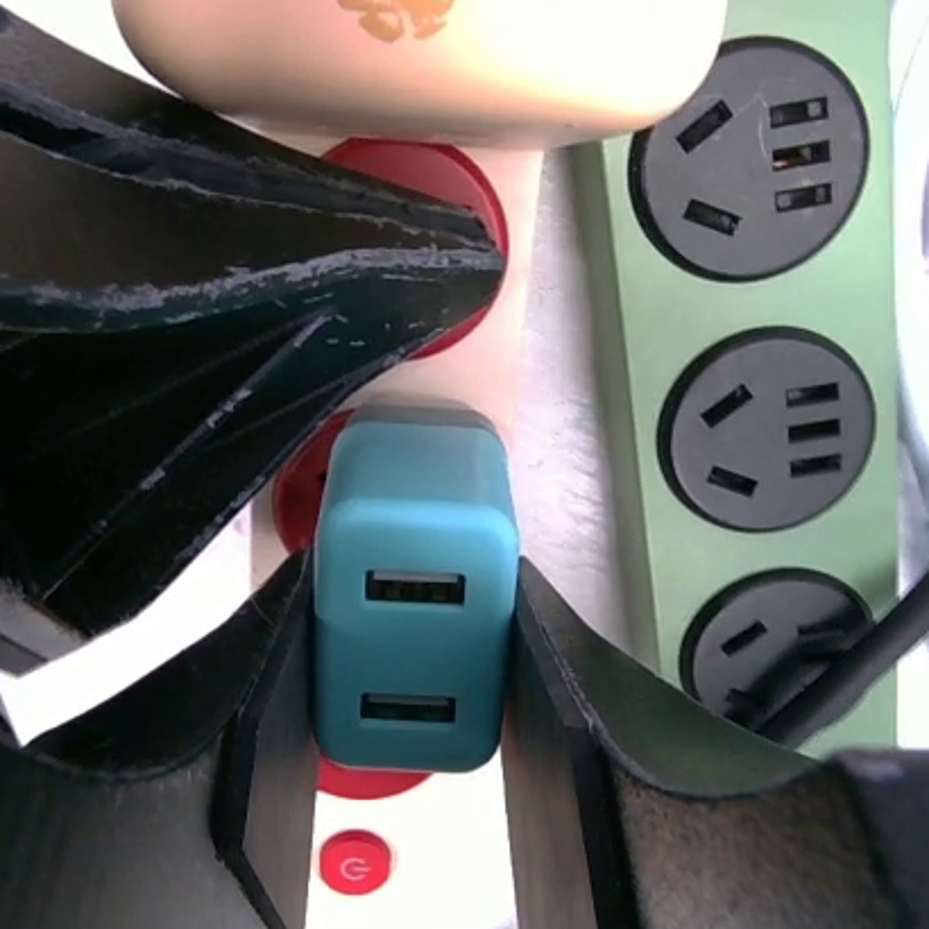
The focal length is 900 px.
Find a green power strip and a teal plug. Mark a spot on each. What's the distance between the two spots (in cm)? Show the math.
Green power strip: at (735, 218), depth ≈ 14.6 cm
Teal plug: at (418, 544), depth ≈ 11.4 cm
Difference across the image ≈ 7.3 cm
Depth difference = 14.6 - 11.4 = 3.2 cm
Distance = √(difference across the image² + depth difference²) = √(7.3² + 3.2²) = 8.0 cm
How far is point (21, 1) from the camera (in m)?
0.16
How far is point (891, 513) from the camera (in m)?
0.17
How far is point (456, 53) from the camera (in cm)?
8.8
